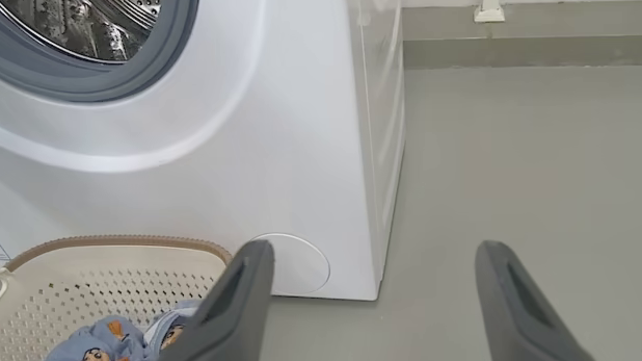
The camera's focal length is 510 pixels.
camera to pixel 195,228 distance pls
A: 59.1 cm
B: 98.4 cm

A

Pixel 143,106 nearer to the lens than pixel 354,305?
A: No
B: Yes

B

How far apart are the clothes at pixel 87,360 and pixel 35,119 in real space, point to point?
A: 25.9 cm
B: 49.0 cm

A

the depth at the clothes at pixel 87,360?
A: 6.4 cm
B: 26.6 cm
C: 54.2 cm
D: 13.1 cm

C

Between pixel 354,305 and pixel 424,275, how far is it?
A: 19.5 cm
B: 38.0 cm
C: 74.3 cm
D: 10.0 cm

D

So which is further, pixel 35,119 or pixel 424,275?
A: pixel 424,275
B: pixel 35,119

A

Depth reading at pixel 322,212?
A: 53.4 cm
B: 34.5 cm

A

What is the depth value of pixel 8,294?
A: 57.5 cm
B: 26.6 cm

A

